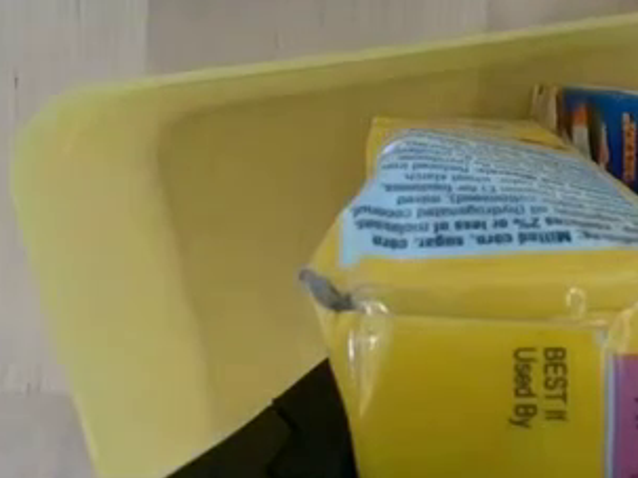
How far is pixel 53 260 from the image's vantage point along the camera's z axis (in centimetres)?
20.6

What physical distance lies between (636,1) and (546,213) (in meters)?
0.150

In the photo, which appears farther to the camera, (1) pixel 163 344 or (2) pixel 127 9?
(1) pixel 163 344

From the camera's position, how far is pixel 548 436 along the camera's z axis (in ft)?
0.203

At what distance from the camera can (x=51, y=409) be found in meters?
0.223

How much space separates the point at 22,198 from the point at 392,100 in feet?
0.350

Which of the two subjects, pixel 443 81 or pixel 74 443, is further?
pixel 74 443

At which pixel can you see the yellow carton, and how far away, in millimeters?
(489, 344), 61 millimeters

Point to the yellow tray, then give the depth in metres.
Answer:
(175, 194), 0.204 metres

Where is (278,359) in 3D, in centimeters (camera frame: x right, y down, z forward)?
(-1.2, 3.7, 21.6)

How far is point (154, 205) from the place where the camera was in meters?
0.204

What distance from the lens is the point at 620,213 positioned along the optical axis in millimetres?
73

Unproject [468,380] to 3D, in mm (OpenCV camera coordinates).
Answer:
(14, 13, 62)

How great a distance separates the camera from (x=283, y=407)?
0.075m

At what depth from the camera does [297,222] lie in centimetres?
20.5

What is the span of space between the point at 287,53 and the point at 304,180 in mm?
36

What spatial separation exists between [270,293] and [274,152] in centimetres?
4.2

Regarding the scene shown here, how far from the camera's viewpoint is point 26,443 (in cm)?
22.6

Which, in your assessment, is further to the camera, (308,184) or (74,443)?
(74,443)
